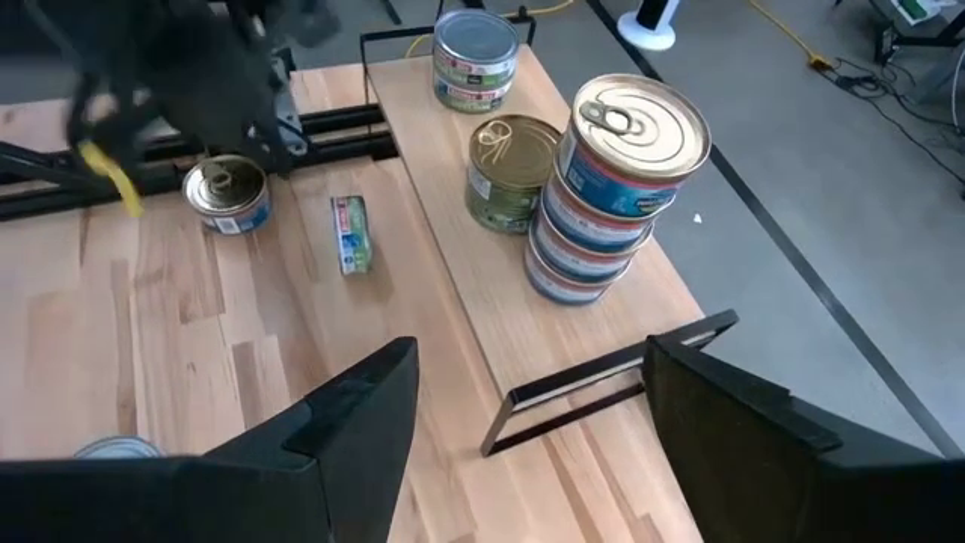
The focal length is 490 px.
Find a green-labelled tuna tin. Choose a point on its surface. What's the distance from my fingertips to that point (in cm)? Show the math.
Where the fingertips would meet: at (540, 356), depth ≈ 10.9 cm
Green-labelled tuna tin: at (514, 141), depth ≈ 41.5 cm
Ahead = object depth - fingertip depth = 41.5 - 10.9 = 30.6 cm
Right of the fingertips ≈ 0.8 cm
Down from the fingertips ≈ -13.1 cm
Total distance = sqrt(ahead^2 + right^2 + down^2) = sqrt(30.6^2 + 0.8^2 + (-13.1)^2) = 33.3 cm
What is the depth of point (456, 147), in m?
0.489
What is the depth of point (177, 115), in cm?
30.1
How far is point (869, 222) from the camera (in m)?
2.033
